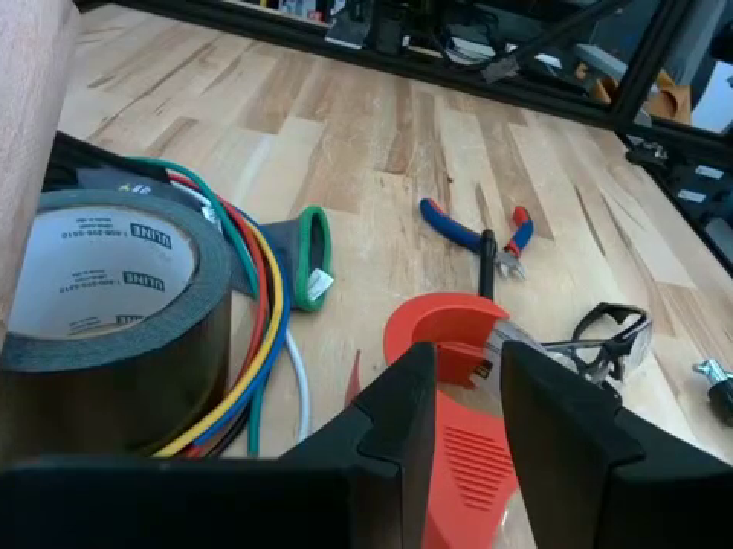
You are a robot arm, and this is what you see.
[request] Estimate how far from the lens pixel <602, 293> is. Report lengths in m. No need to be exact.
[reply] 0.38
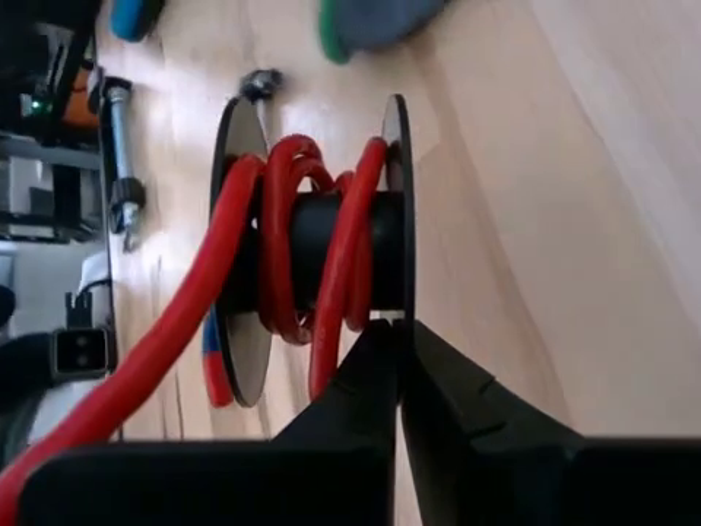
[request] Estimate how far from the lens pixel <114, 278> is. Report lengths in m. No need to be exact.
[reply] 0.47
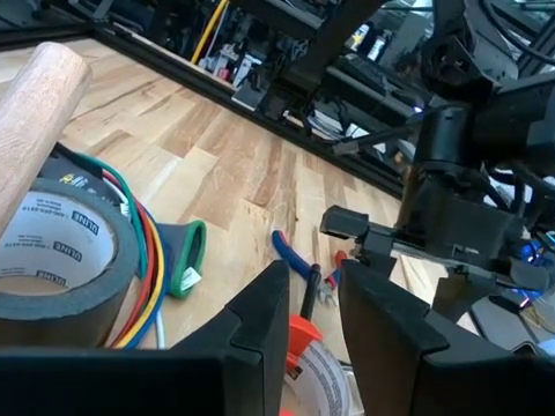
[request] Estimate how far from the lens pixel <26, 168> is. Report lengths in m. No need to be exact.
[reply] 0.15
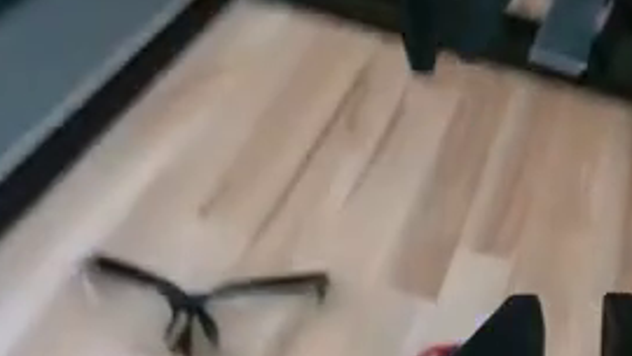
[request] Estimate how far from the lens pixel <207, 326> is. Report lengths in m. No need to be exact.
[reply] 0.45
